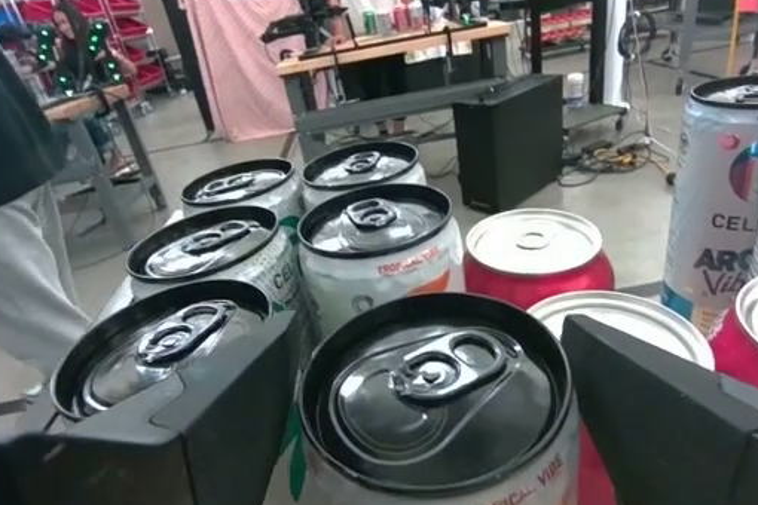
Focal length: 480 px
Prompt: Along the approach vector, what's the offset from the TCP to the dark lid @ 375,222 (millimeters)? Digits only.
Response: 60

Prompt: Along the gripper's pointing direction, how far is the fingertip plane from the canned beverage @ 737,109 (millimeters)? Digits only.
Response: 120

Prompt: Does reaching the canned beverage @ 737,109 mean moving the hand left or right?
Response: right

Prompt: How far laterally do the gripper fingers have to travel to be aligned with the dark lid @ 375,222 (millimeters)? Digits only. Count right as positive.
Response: -15

